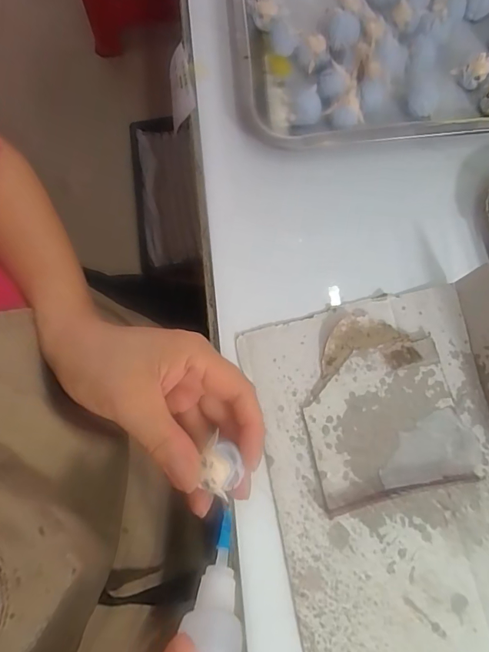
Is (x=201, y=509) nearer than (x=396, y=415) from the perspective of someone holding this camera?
Yes

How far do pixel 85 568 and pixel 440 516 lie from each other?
0.689 ft

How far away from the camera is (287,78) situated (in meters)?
0.359

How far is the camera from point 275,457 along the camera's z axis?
301 mm

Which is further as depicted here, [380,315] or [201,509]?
[380,315]

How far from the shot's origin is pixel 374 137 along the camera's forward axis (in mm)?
332

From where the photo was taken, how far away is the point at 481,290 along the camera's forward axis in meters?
0.285

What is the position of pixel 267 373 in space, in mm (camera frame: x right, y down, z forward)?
(19, 30, 312)

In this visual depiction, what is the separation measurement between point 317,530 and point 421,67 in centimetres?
37.1

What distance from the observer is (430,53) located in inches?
13.52

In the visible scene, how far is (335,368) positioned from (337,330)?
0.026 metres

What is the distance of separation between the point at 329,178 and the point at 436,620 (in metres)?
0.323

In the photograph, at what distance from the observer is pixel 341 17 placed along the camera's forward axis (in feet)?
1.102

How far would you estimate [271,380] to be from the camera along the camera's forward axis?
311 millimetres

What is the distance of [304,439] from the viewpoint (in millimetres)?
301

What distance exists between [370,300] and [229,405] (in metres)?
0.134

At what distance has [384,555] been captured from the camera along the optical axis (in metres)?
0.283

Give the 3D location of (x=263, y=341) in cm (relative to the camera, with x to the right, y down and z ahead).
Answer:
(1.7, 0.8, 31.7)

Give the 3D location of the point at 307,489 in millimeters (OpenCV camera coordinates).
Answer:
(44, 103, 295)

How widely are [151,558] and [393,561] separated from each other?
0.185 metres
